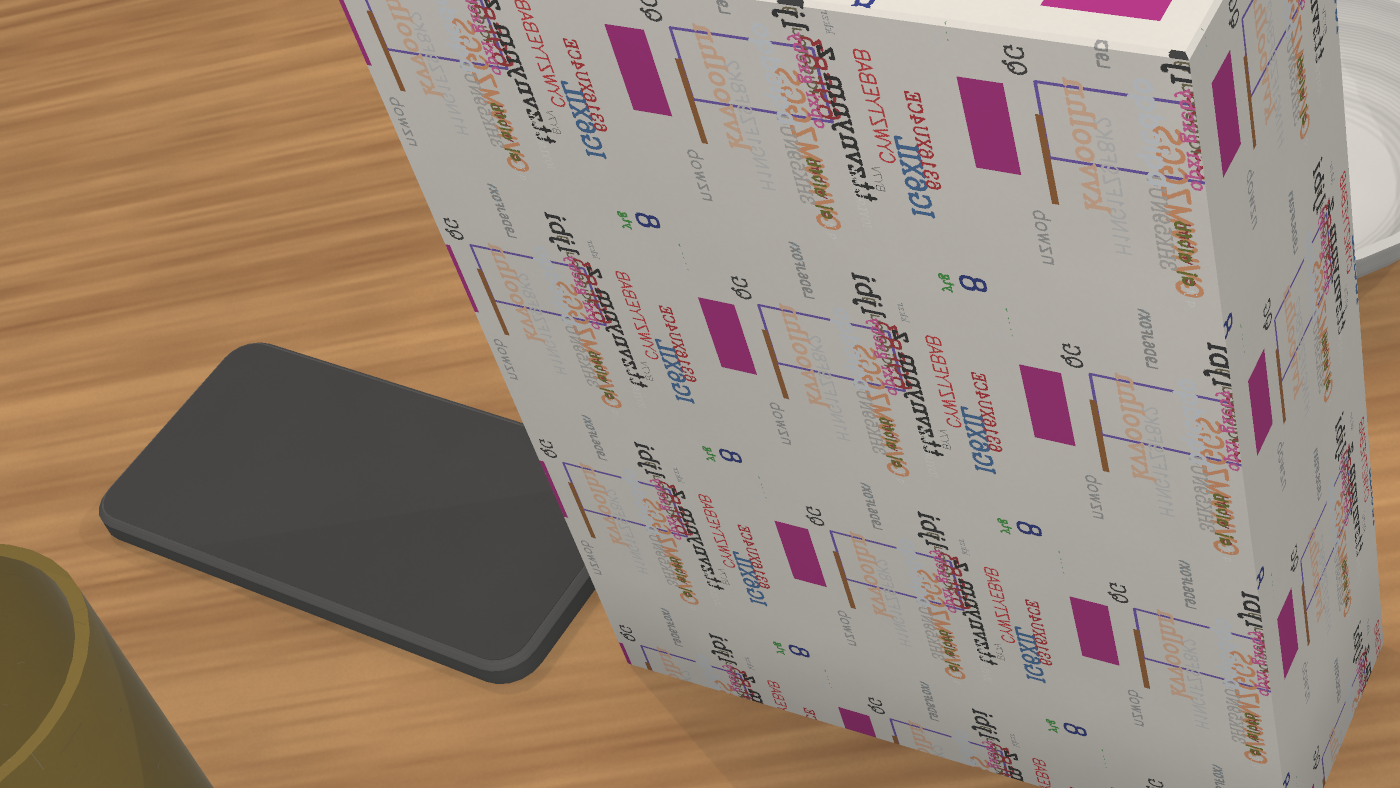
From point column 1121, row 349 to the phone at column 361, row 510 it is 0.263 meters.
Measured point to point, point column 415, row 206 and point column 843, row 655 are 0.241 meters apart.
From the viewpoint of this photo, the phone at column 361, row 510 is 0.606 meters away.
Between point column 843, row 655 and point column 1121, row 349, the lens is nearest to point column 1121, row 349.
Out of point column 995, row 369 and point column 171, row 463, the one further from the camera is point column 171, row 463.
In the real scene, point column 143, row 153 and point column 847, row 389 are separated by 0.371 meters, point to point.
